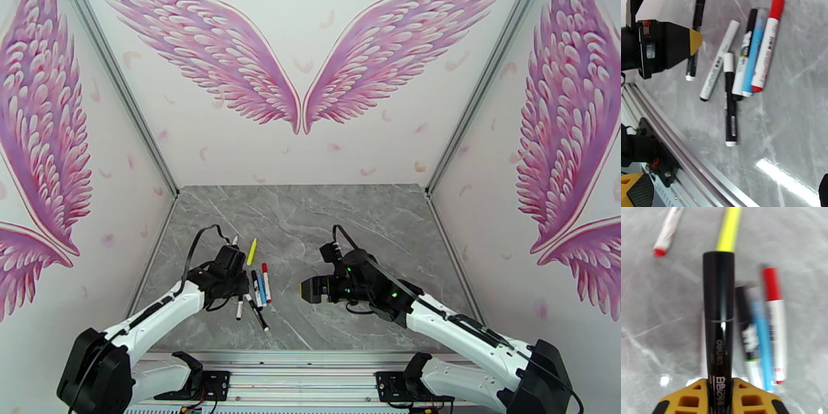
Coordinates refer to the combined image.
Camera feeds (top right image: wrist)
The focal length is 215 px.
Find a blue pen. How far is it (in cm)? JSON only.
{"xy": [753, 53], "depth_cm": 30.6}
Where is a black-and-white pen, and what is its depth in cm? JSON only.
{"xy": [744, 45], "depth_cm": 31.9}
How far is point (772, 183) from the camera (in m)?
0.26
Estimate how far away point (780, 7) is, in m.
0.29
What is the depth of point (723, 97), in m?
0.34
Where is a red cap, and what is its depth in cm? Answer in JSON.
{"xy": [776, 6], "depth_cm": 29.4}
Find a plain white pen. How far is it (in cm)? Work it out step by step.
Pixel: (720, 60)
Opposite edges: (703, 100), (736, 21)
Apparent size = sqrt((736 - 703)^2 + (100 - 21)^2) = 86 px
True size ≈ 14.2 cm
Distance from the camera = focal length * true size / apparent size = 215 * 14.2 / 86 = 35.5 cm
